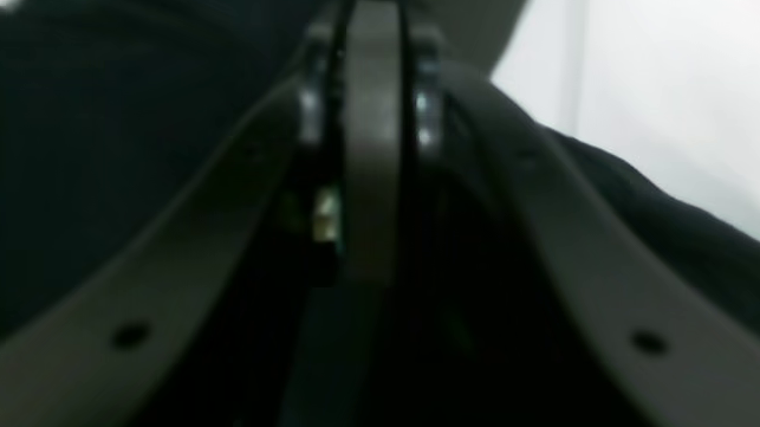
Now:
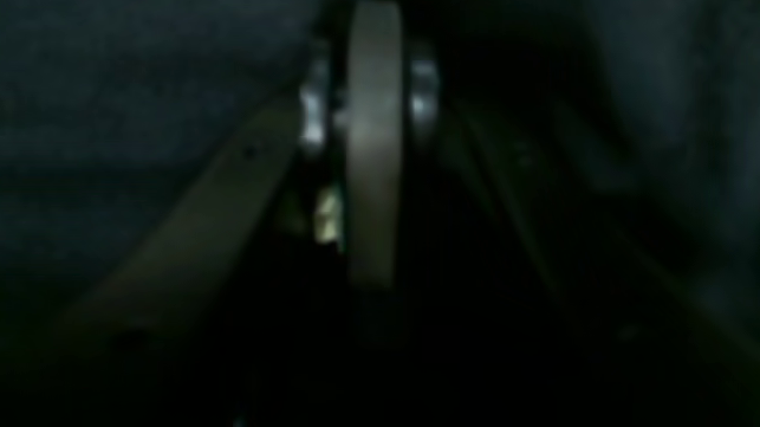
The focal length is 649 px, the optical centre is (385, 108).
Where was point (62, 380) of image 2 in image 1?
on the gripper
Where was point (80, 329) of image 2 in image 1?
on the gripper
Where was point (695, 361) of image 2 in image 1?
on the gripper
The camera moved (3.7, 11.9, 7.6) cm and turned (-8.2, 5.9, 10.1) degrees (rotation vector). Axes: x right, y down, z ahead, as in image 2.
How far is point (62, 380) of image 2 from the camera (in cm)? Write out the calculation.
Match in image 1: it moves with the camera, so can't triangulate
Depth ≈ 5.3 cm
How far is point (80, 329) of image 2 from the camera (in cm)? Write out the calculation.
Match in image 1: it moves with the camera, so can't triangulate
Depth ≈ 5.8 cm
